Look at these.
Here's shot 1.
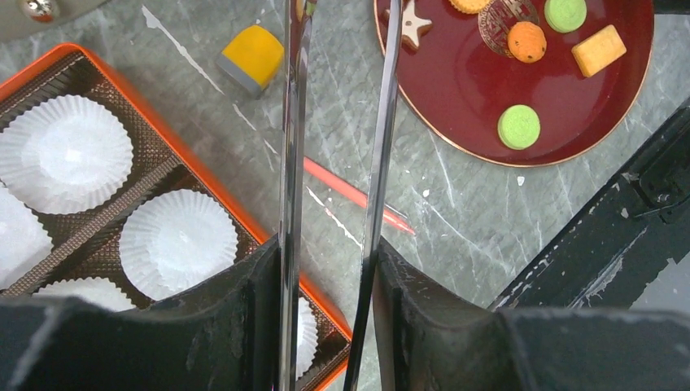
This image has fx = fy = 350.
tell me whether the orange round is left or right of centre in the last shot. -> right
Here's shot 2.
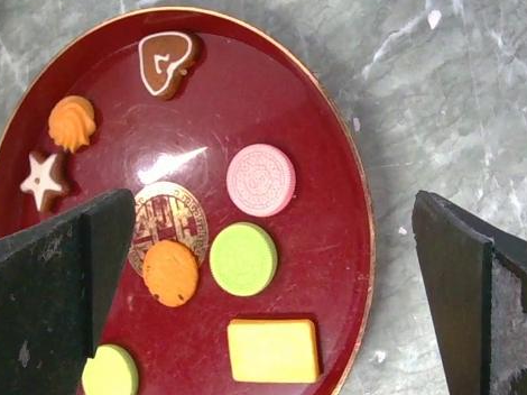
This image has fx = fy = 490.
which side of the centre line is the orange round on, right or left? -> left
